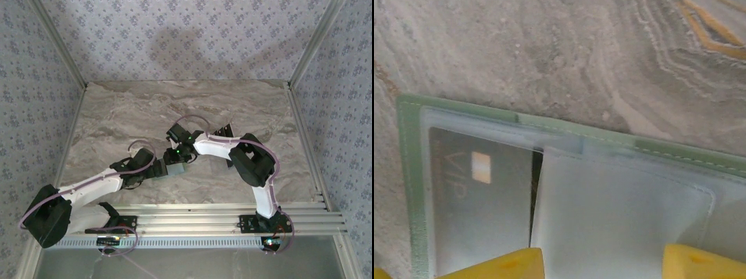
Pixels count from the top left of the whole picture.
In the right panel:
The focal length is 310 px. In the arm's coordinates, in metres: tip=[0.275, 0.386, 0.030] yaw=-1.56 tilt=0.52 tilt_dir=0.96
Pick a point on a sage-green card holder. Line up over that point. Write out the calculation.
Sage-green card holder: pixel (607, 141)
Spot straight below the gripper: (616, 245)
Gap right in the picture ≈ -0.003 m
Gap up in the picture ≈ 0.035 m
Picture right, in the arm's axes = (cos(yaw), sin(yaw)) = (cos(-1.56), sin(-1.56)) = (0.011, -1.000)
Picture up, in the arm's axes = (-sin(yaw), cos(yaw)) = (1.000, 0.011)
Move = gap right × picture right + gap up × picture up = -0.003 × (0.011, -1.000) + 0.035 × (1.000, 0.011) = (0.035, 0.003) m
Goal = tip + move = (0.275, 0.386) + (0.035, 0.003) = (0.310, 0.389) m
Length of the move = √(0.035² + 0.003²) = 0.035 m
Lined up to begin with (within 0.02 m)? 0.035 ≥ 0.02, so no
